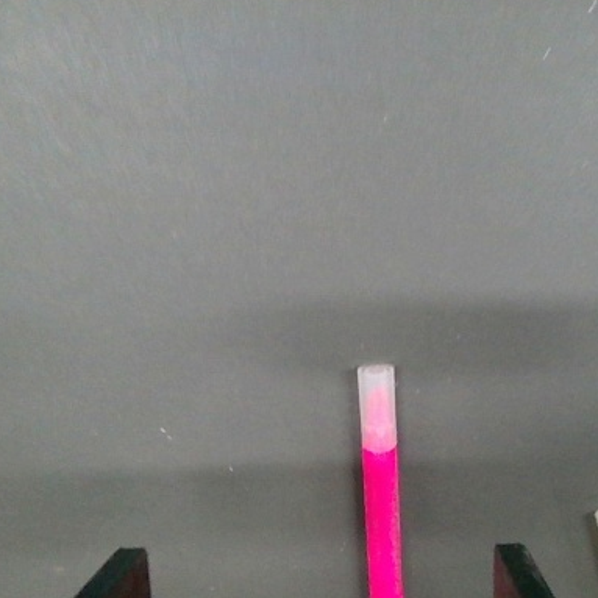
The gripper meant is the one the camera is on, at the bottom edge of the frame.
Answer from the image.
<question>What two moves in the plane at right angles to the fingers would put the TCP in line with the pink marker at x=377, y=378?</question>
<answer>Right by 0.016 m and up by 0.045 m.</answer>
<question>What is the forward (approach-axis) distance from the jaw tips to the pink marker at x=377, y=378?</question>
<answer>0.100 m.</answer>
